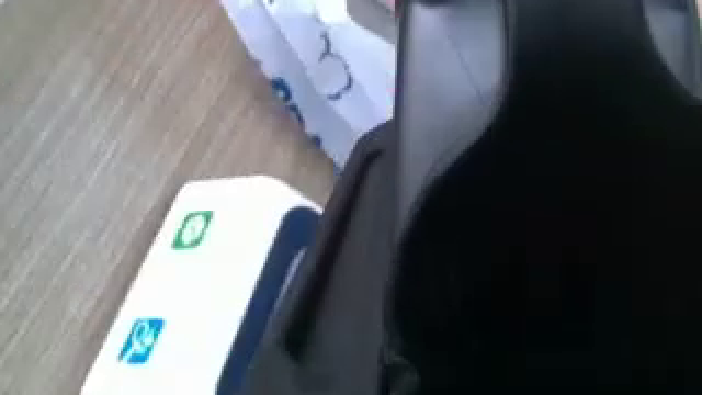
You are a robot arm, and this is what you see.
Work out how far the point at (312, 14) is from the point at (308, 1). In inches, please.
0.2 inches
From the camera, how far is the point at (88, 202) (inches)?
10.1 inches
Which is nearer to the camera, would you say: the point at (312, 14) or the point at (31, 200)?
the point at (31, 200)
Q: distance between the point at (139, 134) and the point at (31, 200) (inches)?
1.7 inches
Depth estimate for the point at (198, 319), please. In inches, please.
9.4 inches
Distance from camera to the point at (139, 134): does it exceed 20 inches? True or false?
false
How far is the point at (308, 1) from where the picture was taken (inches)?
12.1 inches
How far does the camera sit from the point at (159, 123) (inches)?
10.9 inches
